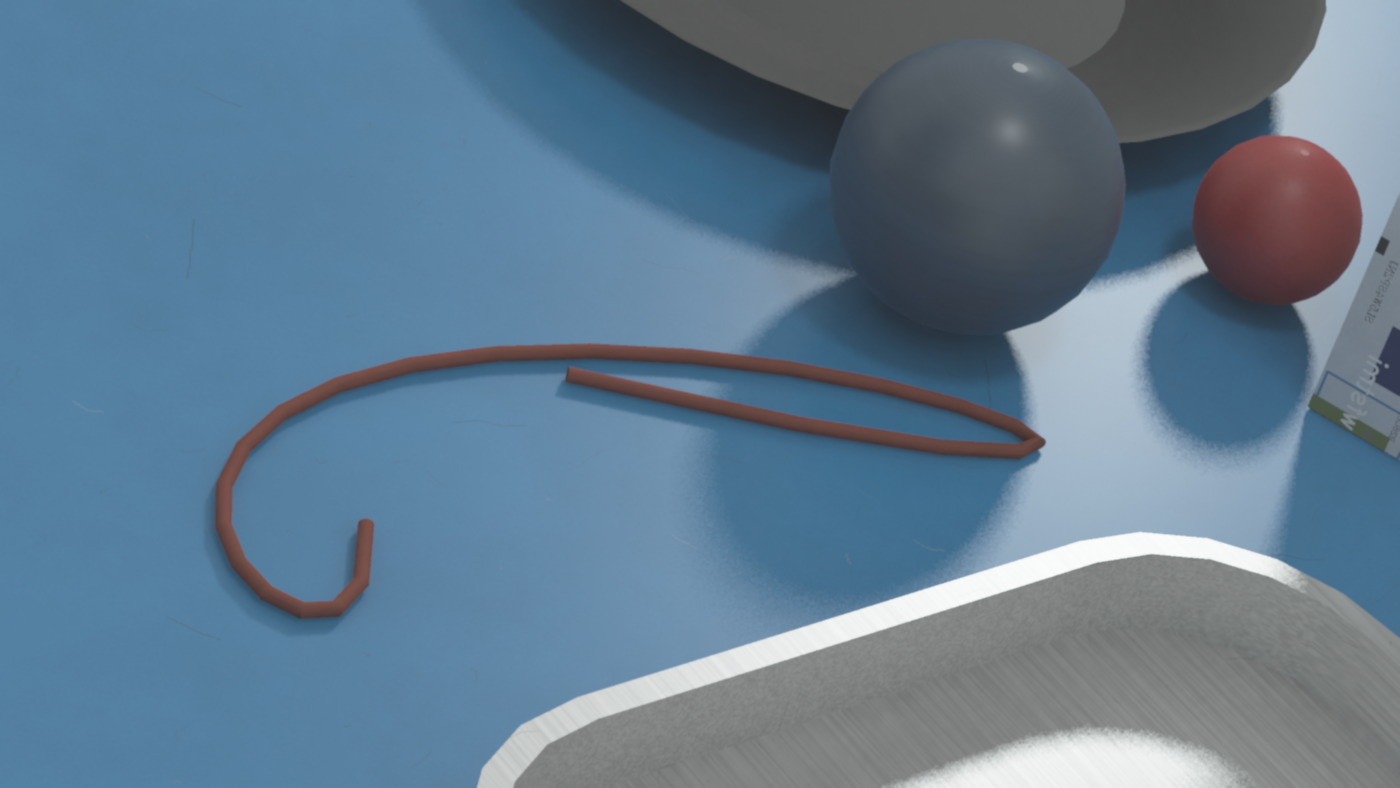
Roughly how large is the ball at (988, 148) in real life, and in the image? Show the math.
True span ≈ 6.6 cm
Endpoints: (930, 327), (1023, 46)
Apparent span = √((1023 − 930)² + (327 − 46)²) = 296 px
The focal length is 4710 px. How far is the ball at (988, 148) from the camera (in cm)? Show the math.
Distance = focal length × true span ÷ apparent span = 4710 × 6.6 ÷ 296 = 105.0 cm
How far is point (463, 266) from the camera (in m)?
1.05
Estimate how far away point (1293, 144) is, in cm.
109.8
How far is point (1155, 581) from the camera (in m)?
0.99
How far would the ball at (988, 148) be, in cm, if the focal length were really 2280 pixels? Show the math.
Distance = focal length × true span ÷ apparent span = 2280 × 6.6 ÷ 296 = 50.8 cm
